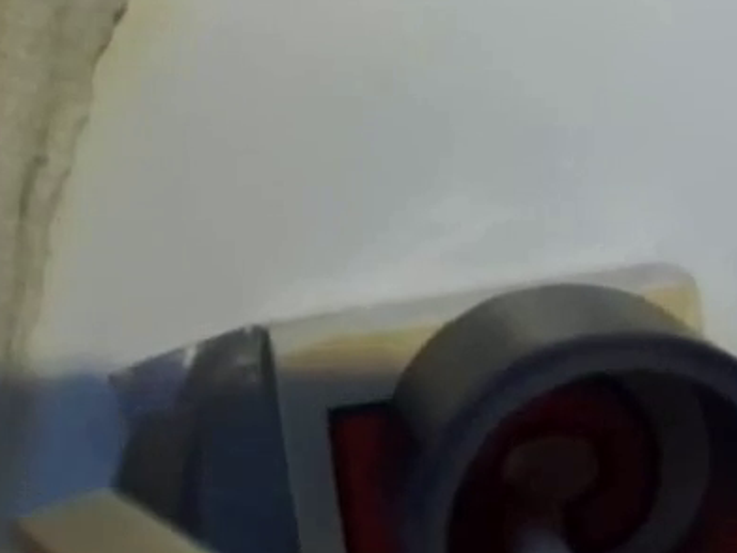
The depth at point [431, 495] is 15 cm.
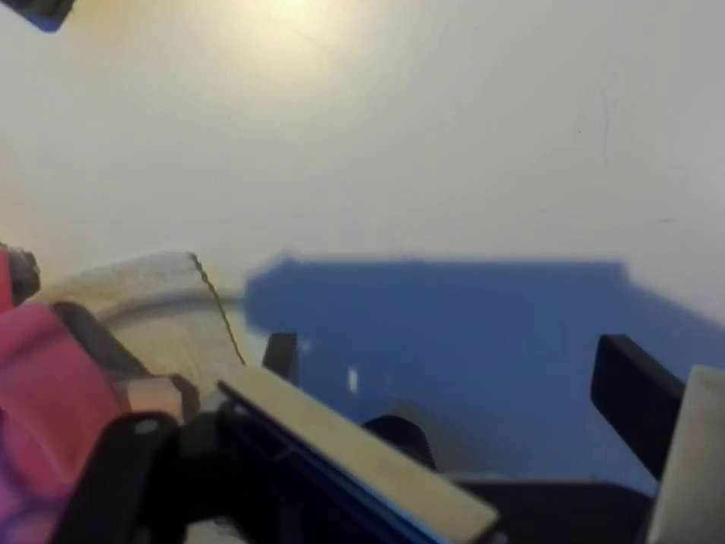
The depth at point [682, 208] is 29 cm.
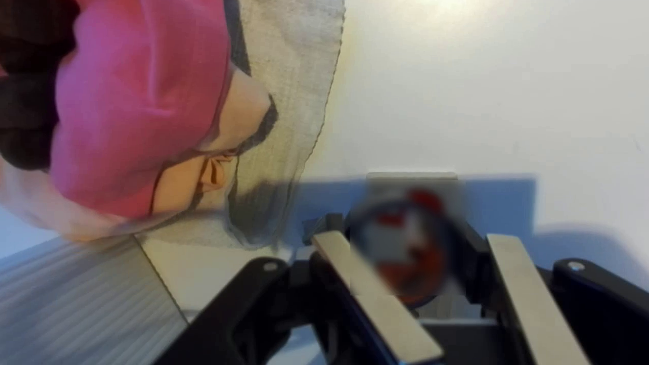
The depth at point [499, 22] is 21 cm.
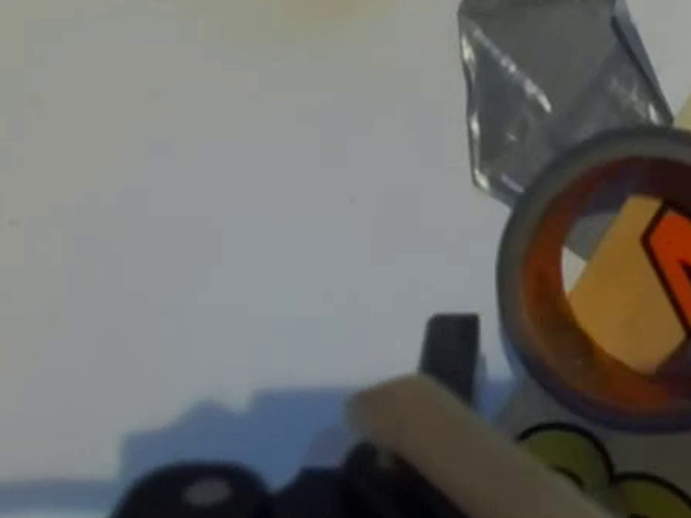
The depth at the black tape at [557, 316] is 19 cm.
